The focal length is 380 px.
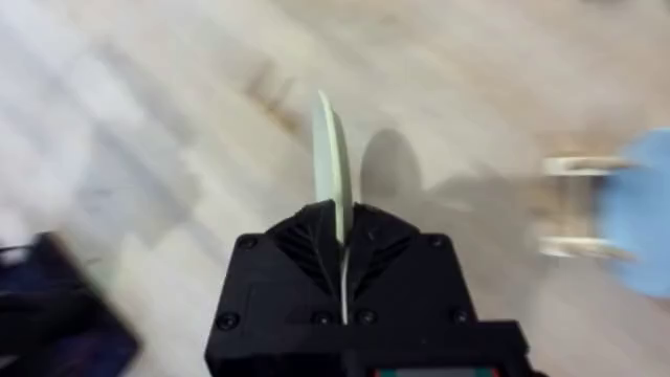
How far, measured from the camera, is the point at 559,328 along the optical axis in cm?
33.4

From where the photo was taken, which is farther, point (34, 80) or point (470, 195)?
point (34, 80)

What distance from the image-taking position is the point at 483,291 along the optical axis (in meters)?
0.350

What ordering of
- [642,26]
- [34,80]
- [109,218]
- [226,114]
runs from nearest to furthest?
1. [642,26]
2. [226,114]
3. [109,218]
4. [34,80]

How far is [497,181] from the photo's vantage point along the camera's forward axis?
34.7 centimetres

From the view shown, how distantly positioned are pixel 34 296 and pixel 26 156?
22.4cm

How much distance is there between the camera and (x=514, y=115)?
34.4cm

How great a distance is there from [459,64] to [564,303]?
0.764 ft

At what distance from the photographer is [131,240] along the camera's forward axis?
1.470 ft

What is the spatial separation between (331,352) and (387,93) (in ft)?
1.006

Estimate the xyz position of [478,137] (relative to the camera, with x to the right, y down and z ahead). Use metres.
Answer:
(0.128, -0.042, 0.352)

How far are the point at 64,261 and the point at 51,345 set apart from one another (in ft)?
0.400

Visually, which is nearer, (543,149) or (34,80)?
(543,149)

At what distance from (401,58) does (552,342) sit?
11.53 inches

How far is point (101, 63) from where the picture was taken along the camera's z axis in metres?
0.471

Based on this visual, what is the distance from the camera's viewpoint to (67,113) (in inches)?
18.98

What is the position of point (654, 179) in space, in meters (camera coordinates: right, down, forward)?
(0.212, -0.002, 0.257)

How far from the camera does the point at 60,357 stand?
37.9cm

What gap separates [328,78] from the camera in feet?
1.284

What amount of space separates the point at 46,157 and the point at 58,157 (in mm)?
19

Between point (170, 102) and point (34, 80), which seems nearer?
point (170, 102)

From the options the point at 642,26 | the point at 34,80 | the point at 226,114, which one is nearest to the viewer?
the point at 642,26

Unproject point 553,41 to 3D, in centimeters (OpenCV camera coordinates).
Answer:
(18.7, -12.4, 33.5)
